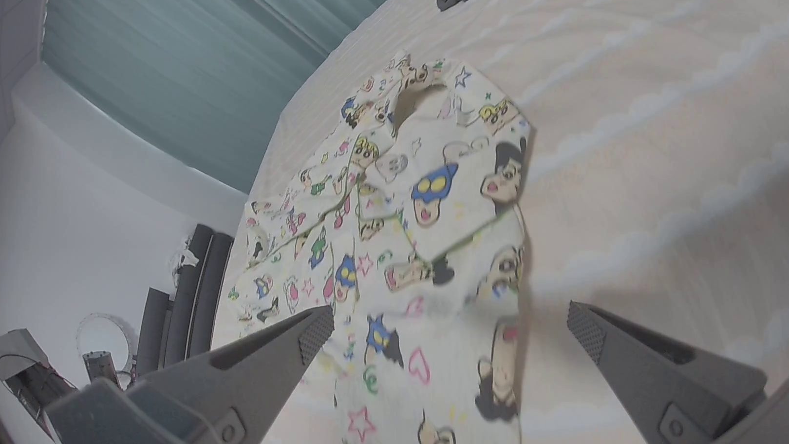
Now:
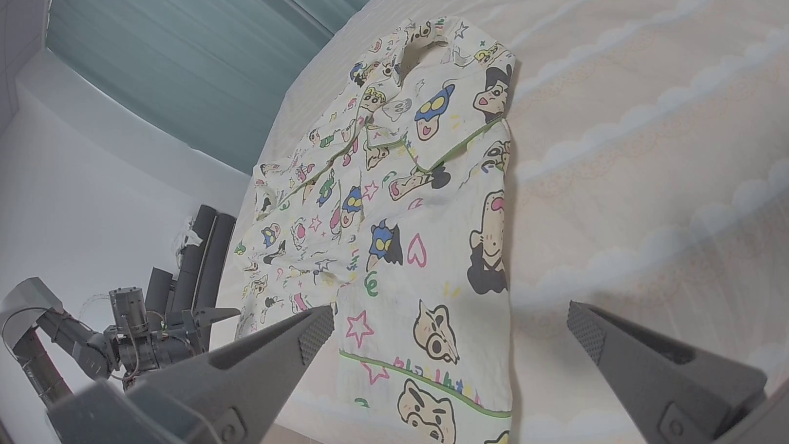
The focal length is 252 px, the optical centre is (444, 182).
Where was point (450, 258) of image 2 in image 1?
[456, 382]
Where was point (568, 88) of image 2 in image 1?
[594, 176]
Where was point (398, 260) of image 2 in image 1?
[398, 361]
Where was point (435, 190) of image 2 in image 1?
[437, 288]
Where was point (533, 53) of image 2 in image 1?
[550, 119]
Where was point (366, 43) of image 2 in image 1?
[359, 71]
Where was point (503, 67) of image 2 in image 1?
[516, 141]
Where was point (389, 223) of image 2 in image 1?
[387, 324]
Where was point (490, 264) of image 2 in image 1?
[500, 397]
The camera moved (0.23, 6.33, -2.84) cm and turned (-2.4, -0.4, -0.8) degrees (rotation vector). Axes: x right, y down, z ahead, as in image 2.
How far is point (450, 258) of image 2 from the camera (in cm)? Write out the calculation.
In image 1: (456, 382)
Lens distortion: too large to triangulate
Depth by eye: about 15.8 cm
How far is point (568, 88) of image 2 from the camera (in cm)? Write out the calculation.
In image 1: (594, 176)
Lens distortion: too large to triangulate
Depth by eye: about 17.6 cm
